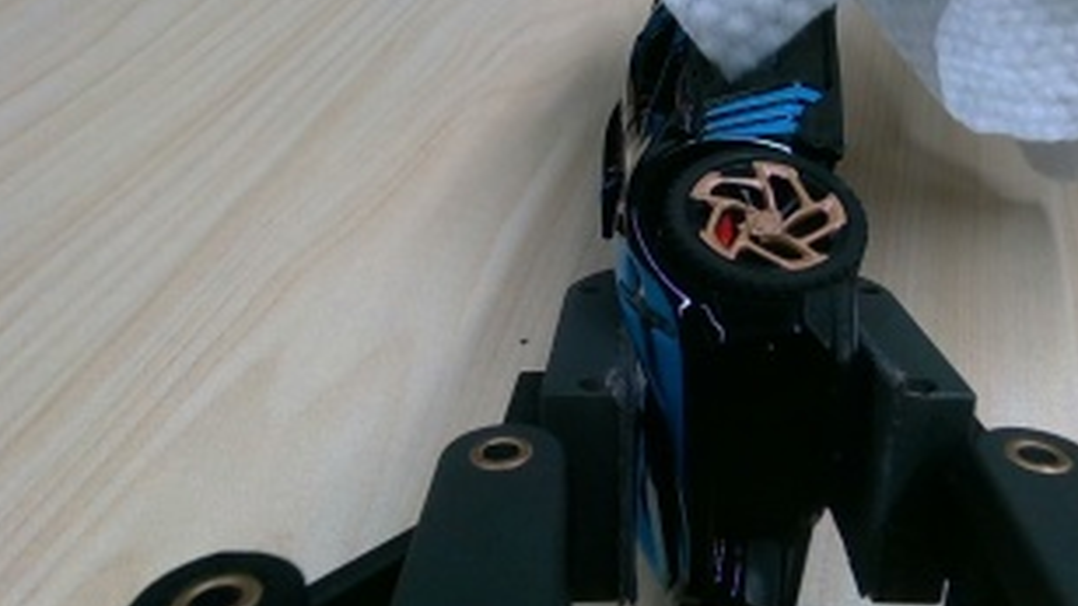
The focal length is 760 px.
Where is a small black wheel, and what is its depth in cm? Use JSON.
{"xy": [764, 218], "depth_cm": 7.2}
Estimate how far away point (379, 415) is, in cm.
13.6
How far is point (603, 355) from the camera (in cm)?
7.9
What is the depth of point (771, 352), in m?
0.073
